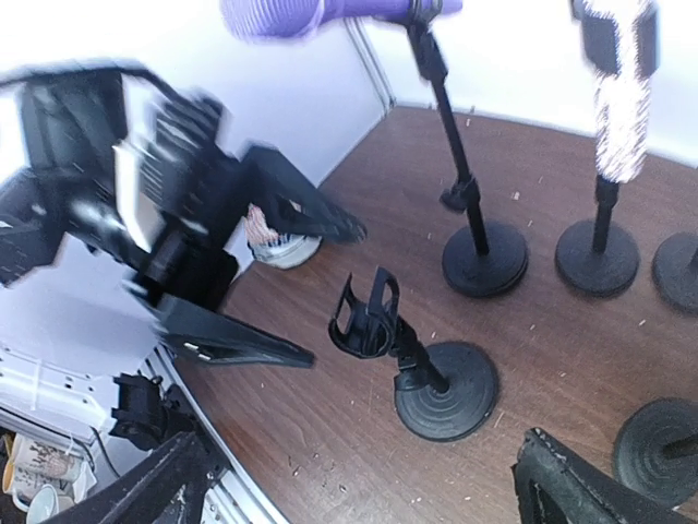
Which side edge of the image is the short black stand at column 597, row 253 not close to, right or left?
Answer: left
Taking max over x of the image's centre point and the short black stand at column 597, row 253, which would be picked, the object or the centre?
Answer: the object
